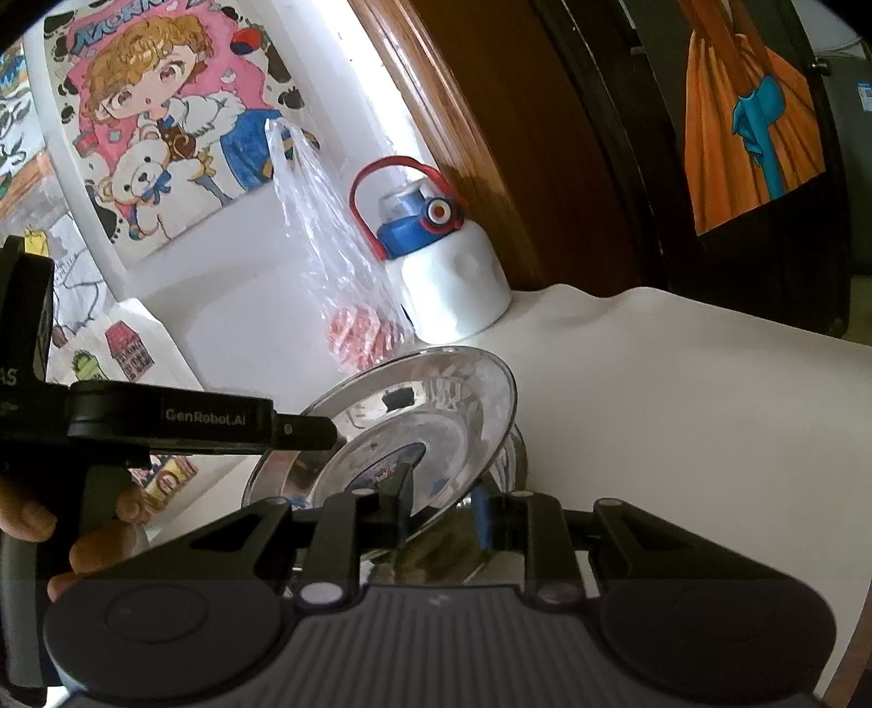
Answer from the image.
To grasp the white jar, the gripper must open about 10.6 cm.
